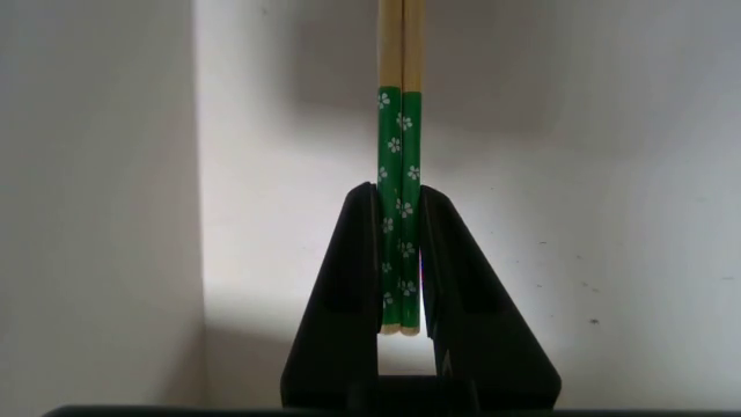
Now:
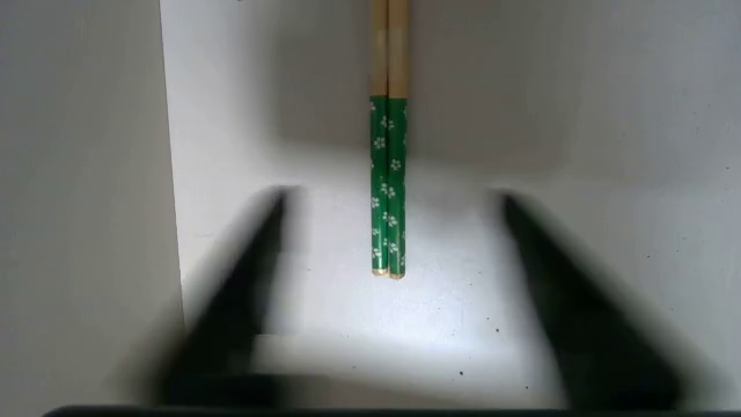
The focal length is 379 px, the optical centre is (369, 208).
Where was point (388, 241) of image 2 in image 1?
moved
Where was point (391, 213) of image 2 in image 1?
moved
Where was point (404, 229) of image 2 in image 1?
moved
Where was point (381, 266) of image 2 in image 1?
moved
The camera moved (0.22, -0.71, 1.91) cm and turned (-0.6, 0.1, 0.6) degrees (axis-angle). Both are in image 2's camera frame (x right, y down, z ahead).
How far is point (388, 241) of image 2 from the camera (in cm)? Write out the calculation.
Same point in image 1: it moved, so can't triangulate
Estimated depth ≈ 15.3 cm
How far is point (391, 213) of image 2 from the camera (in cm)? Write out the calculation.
Same point in image 1: it moved, so can't triangulate
Estimated depth ≈ 14.9 cm
